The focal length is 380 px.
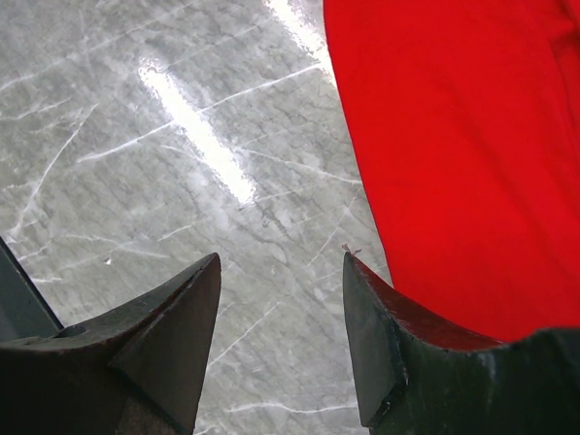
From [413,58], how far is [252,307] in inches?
7.70

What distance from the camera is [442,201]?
23.3cm

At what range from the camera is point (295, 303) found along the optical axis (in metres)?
0.27

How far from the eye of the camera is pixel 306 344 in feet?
0.88

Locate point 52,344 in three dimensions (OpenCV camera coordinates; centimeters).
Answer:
(-4.1, 2.2, 6.5)

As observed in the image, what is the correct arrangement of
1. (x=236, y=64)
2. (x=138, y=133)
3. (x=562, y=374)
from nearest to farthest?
(x=562, y=374)
(x=236, y=64)
(x=138, y=133)

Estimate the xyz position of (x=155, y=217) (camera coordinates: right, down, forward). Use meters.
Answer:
(-0.101, 0.000, 0.290)

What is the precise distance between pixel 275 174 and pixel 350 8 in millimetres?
114

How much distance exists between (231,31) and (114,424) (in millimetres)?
258

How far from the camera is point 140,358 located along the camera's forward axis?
75 mm

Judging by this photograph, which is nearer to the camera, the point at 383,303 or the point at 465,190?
the point at 383,303

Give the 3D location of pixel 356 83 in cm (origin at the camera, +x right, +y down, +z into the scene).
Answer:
(4.1, -8.4, 23.7)

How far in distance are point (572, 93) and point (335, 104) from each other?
0.442 feet

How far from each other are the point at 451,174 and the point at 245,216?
0.14 meters

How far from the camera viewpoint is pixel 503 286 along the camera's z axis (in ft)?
0.76

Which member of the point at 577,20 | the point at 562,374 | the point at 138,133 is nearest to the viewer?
the point at 562,374

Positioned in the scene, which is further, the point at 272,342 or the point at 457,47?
the point at 272,342

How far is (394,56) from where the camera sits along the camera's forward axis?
0.23 metres

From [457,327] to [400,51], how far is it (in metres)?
0.20

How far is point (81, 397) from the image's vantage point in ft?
0.18

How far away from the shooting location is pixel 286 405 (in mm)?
275

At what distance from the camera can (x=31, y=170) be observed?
1.033 ft
